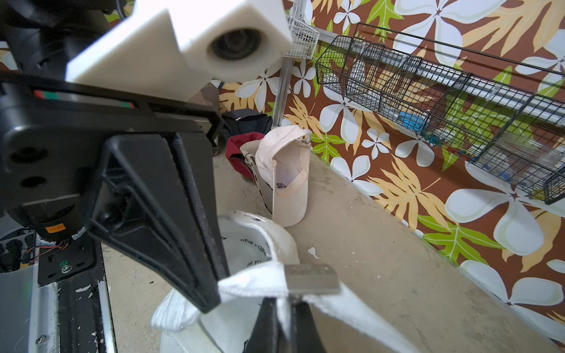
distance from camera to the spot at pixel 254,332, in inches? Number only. 2.5
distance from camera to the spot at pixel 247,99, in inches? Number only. 33.9
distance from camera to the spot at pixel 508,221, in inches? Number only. 18.8
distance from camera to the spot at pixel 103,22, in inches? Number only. 4.5
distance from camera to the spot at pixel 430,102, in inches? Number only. 21.0
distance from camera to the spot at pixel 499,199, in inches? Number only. 18.9
